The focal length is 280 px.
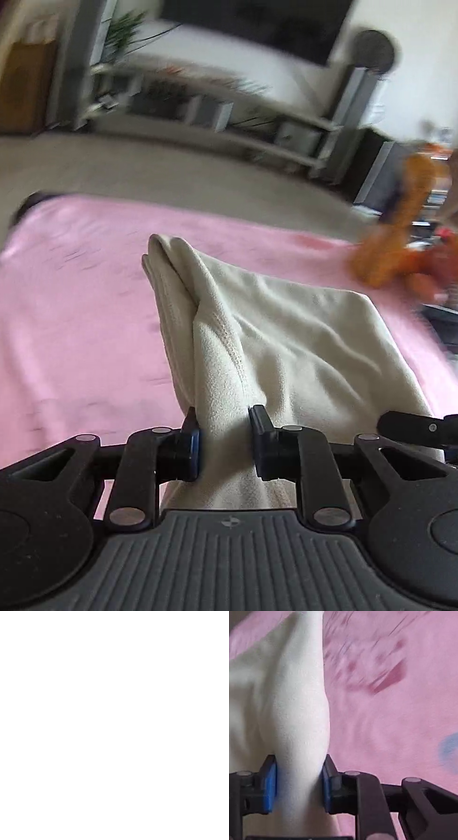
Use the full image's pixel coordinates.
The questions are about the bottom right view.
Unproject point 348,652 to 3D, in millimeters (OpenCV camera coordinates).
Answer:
(7, -95, 357)

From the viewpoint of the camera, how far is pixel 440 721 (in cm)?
24.8

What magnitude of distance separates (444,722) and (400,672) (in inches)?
3.21

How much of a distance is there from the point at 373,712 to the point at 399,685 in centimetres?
4.0

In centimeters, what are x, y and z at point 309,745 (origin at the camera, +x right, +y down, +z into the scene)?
(-1.5, 0.9, 12.5)

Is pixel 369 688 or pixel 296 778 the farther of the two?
pixel 369 688

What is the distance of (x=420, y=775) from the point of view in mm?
237

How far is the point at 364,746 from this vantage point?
28.4cm

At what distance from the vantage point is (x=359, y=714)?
0.305 m

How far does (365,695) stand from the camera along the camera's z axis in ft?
1.018

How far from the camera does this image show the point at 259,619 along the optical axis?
1.858 ft

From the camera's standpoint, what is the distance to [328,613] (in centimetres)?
42.2

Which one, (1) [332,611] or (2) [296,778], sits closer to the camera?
(2) [296,778]

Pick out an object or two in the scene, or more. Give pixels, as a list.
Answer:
- cream garment (257, 692)

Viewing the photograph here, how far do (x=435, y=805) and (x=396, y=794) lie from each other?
16 millimetres

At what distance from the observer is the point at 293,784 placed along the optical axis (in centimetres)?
12.1

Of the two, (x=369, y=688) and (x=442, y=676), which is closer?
(x=442, y=676)
